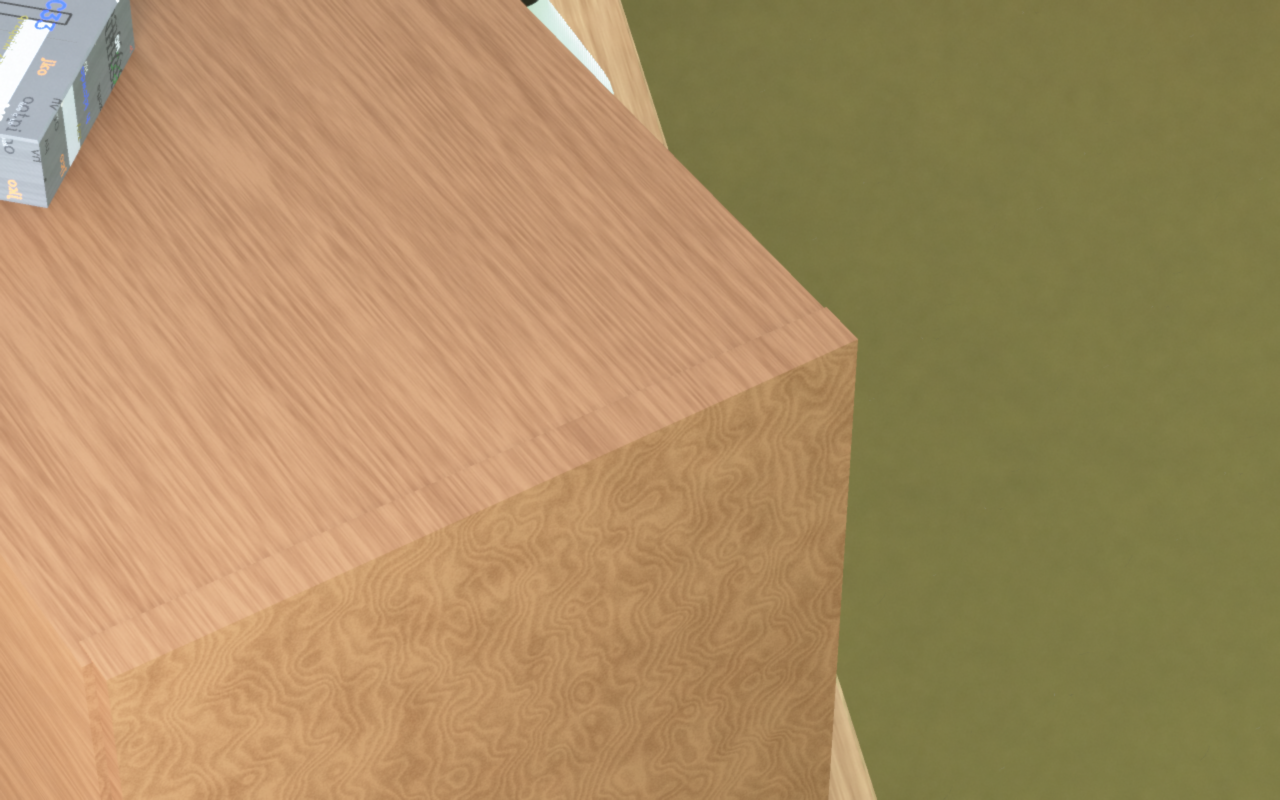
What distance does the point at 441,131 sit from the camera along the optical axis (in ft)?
4.17

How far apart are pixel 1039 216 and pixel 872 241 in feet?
0.49

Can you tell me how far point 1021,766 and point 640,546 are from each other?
1.70 meters

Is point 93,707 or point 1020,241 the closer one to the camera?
point 93,707

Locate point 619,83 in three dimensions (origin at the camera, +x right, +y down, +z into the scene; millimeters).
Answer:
(-11, -168, 2035)

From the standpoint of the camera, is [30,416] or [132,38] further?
[132,38]

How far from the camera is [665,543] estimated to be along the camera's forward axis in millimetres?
1210

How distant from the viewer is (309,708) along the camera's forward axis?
1.16 metres

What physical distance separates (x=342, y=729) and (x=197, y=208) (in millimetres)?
185

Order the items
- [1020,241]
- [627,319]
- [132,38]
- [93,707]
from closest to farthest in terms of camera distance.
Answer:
[93,707]
[627,319]
[132,38]
[1020,241]

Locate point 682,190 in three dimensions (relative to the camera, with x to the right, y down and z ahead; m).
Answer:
(0.014, -0.069, 1.251)

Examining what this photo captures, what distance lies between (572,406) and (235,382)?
10.5 cm

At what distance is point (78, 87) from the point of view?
1.25m

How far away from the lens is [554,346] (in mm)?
1198

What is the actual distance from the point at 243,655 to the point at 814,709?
0.26 metres

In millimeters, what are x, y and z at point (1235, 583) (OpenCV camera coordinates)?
(467, 144, 3002)

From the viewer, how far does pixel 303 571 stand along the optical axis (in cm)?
112.9

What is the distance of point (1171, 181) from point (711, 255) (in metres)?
2.16

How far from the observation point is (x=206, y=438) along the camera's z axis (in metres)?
1.17

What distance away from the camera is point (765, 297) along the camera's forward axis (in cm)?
121.5

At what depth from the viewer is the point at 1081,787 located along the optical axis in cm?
285.4

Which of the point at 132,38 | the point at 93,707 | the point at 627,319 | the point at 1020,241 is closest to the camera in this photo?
the point at 93,707
